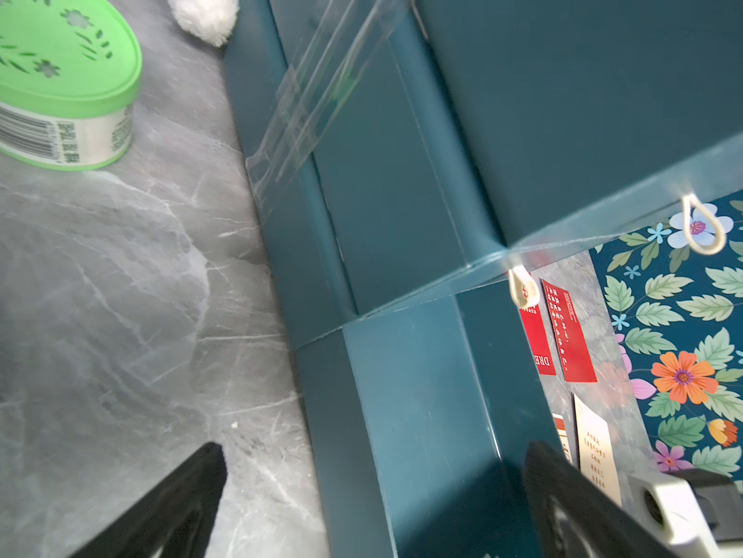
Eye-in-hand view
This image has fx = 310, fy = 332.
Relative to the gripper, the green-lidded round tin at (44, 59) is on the left.
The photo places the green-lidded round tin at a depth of 126 mm.
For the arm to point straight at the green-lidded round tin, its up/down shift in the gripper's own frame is 107 mm up.
